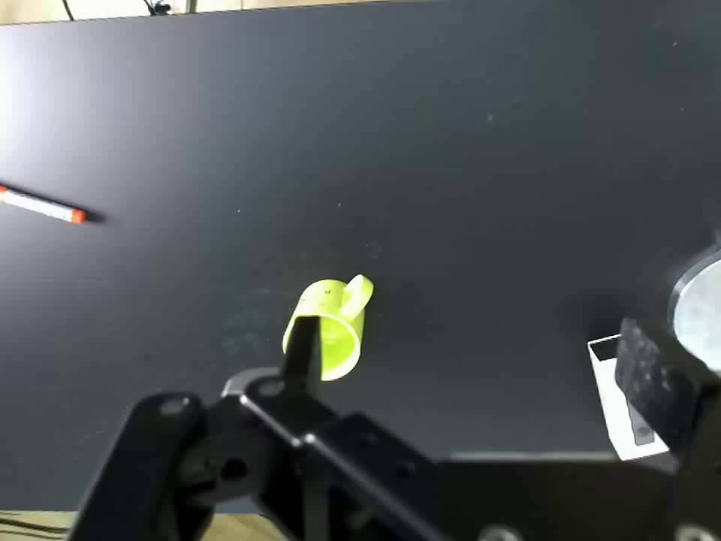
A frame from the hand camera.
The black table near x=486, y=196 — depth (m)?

Around 0.636 m

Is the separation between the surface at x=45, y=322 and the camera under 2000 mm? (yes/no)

Yes

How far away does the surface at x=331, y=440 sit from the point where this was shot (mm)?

Around 91 mm

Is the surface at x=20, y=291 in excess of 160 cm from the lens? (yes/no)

No

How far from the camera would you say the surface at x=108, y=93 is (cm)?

Around 61.1 cm

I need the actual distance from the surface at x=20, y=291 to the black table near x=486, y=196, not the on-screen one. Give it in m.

Around 0.604 m

